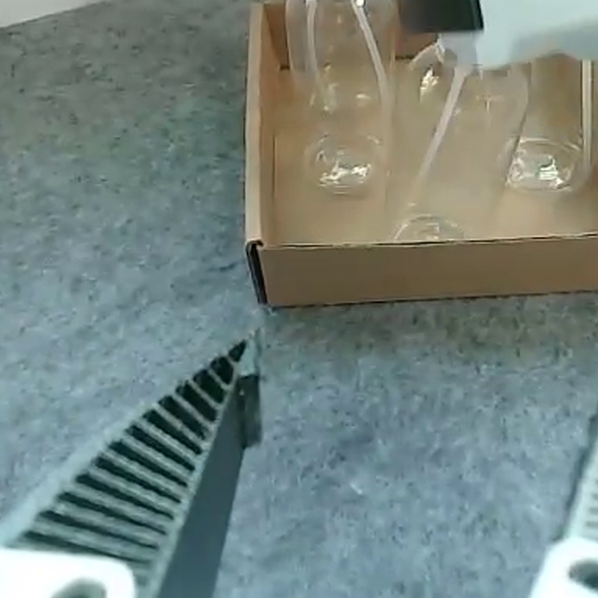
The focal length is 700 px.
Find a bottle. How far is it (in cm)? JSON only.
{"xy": [339, 2], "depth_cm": 24.8}
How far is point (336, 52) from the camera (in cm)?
26.2
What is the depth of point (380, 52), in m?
0.27
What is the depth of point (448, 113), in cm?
33.5
